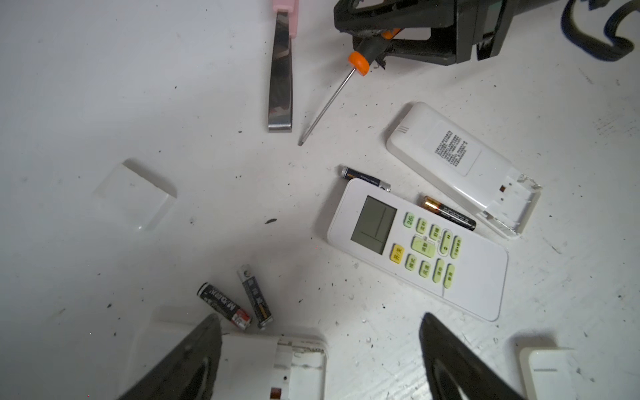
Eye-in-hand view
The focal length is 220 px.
lens-to-printed label seen at 460,162 distance ... 18.7 cm
the white tabletop seen at 104,87 observed depth ... 21.4 cm
depth to point 584,242 ... 19.0 cm
